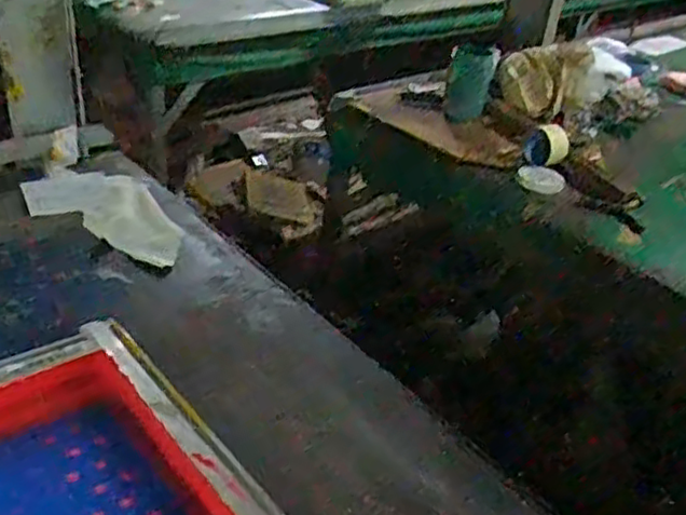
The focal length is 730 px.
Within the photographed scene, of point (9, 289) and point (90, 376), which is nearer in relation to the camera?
point (90, 376)

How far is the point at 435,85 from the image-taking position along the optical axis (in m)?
1.714

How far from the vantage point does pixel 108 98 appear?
2095mm

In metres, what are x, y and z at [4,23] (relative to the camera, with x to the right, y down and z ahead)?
(-0.587, -0.406, 1.291)

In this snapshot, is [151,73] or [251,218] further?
[251,218]

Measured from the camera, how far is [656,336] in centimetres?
97.0

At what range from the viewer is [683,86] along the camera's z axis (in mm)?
2434

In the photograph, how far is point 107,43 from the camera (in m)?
2.044

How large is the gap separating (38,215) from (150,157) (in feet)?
3.346

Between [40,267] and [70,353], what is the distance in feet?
0.792

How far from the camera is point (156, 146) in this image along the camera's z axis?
6.909 feet

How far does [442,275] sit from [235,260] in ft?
2.246

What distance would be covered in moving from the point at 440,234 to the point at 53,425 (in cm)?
103.1

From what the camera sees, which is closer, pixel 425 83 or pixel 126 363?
pixel 126 363

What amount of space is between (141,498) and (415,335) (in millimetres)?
1061

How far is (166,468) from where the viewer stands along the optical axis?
713mm

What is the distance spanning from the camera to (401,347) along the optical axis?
169.7 cm

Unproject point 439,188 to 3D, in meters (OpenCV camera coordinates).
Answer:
(0.213, -0.151, 1.598)

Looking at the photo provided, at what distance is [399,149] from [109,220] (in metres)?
0.754

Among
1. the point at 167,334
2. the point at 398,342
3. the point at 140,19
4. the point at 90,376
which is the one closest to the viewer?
the point at 90,376

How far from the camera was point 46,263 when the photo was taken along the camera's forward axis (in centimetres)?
102.7

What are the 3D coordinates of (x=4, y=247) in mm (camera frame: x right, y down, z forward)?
(-482, -13, 1049)

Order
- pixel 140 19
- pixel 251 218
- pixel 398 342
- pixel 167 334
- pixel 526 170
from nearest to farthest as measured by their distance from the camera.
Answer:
1. pixel 167 334
2. pixel 526 170
3. pixel 398 342
4. pixel 140 19
5. pixel 251 218
